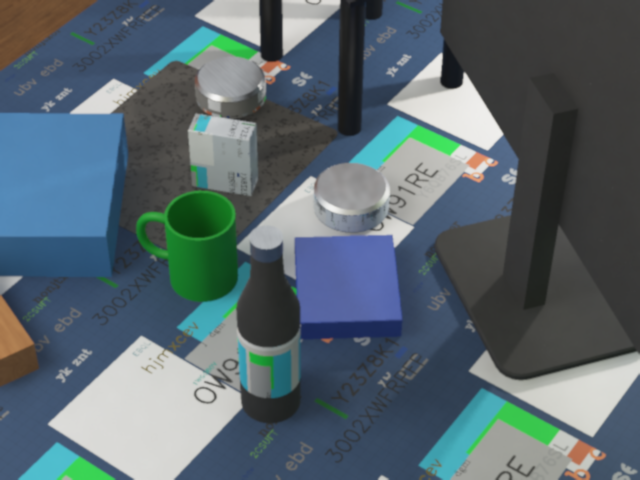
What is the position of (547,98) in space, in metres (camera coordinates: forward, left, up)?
(1.386, -0.212, 0.132)

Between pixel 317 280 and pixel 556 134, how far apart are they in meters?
0.32

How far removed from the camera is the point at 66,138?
166.7 cm

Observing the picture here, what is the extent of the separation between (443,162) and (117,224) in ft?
1.27

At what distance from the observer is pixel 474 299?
1573 millimetres

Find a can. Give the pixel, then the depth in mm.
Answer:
(230,87), 1775 mm

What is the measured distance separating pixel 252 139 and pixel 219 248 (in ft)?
0.56

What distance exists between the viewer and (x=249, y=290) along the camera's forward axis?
136.2 centimetres

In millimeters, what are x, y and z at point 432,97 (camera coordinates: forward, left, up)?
(1820, -138, 174)

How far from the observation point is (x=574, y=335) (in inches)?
60.55

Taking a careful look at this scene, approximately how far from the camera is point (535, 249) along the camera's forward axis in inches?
59.01

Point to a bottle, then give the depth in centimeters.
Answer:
(269,333), 137.2 centimeters

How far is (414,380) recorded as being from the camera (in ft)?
4.95

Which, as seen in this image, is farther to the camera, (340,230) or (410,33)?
(410,33)

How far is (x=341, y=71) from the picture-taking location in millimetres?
1706

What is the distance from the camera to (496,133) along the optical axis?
1774mm

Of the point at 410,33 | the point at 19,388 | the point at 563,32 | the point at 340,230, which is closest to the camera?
the point at 563,32

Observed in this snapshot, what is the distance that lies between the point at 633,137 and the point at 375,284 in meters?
0.38

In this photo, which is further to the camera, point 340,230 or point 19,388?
point 340,230
